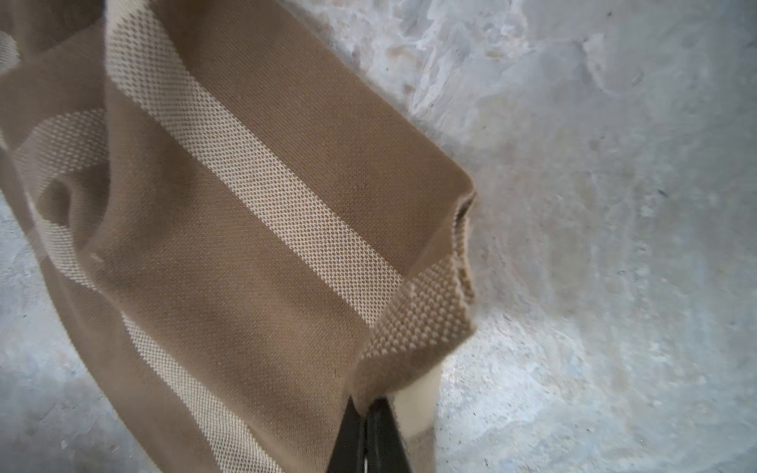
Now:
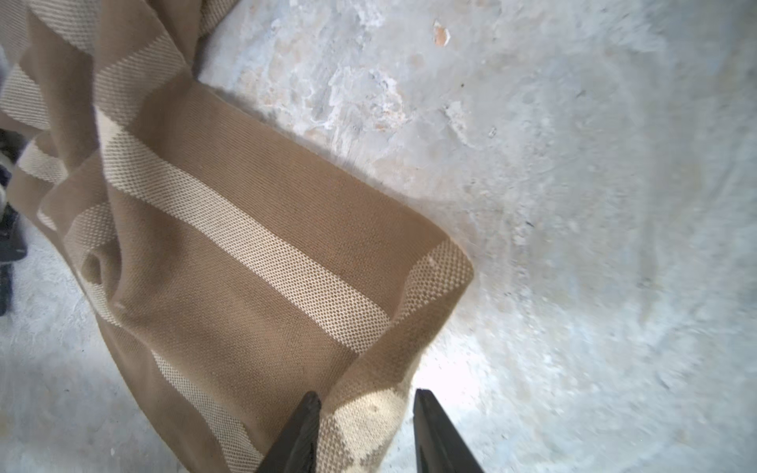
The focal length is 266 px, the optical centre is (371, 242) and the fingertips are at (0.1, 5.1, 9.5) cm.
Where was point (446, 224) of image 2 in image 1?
[560, 185]
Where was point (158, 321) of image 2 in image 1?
[148, 287]
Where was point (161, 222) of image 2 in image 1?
[174, 158]
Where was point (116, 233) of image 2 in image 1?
[108, 157]
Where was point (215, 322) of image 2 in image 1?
[225, 300]
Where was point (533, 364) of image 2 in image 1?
[636, 352]
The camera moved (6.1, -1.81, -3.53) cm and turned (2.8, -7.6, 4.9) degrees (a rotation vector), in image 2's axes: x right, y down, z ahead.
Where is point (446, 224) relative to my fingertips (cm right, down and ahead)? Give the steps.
Same point in image 1: (560, 185)
Lens distortion: small
Corrected for the turn = (560, 185) rotated by (-2.8, 7.6, -4.9) degrees = (610, 174)
Parallax in x = 610 - 446 = 164 px
Pixels from centre = 610 - 371 = 239 px
Depth = (focal length * move right - pixels from centre * move ahead) / parallax = (266 * 6.1 - 239 * (-3.53)) / 164 = (1622.6 - (-843.67)) / 164 = 2466.27 / 164 = 15.0 cm
Right of the camera = (x - centre x) * depth / focal length = (446 - 371) * 15.0 / 266 = 4.2 cm
Down from the camera = (y - centre y) * depth / focal length = (224 - 242) * 15.0 / 266 = -1.0 cm
From the fingertips = (right, down, depth) - fingertips = (4.2, -1.0, 15.0) - (0.1, 5.1, 9.5) = (4.1, -6.1, 5.5) cm
If I closed now, would that point be between the fingertips? no
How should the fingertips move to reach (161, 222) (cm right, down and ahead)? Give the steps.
Same point in image 1: (174, 158)
Lens distortion: small
Corrected for the turn = (174, 158) rotated by (-2.8, 7.6, -4.9) degrees = (221, 192)
Parallax in x = 221 - 161 = 60 px
Pixels from centre = 221 - 371 = -150 px
Depth = (focal length * move right - pixels from centre * move ahead) / parallax = (266 * 6.1 - (-150) * (-3.53)) / 60 = (1622.6 - 529.5) / 60 = 1093.1 / 60 = 18.2 cm
Right of the camera = (x - centre x) * depth / focal length = (161 - 371) * 18.2 / 266 = -14.4 cm
Down from the camera = (y - centre y) * depth / focal length = (222 - 242) * 18.2 / 266 = -1.4 cm
From the fingertips = (right, down, depth) - fingertips = (-14.4, -1.4, 18.2) - (0.1, 5.1, 9.5) = (-14.5, -6.5, 8.7) cm
If I closed now, would that point be between the fingertips? no
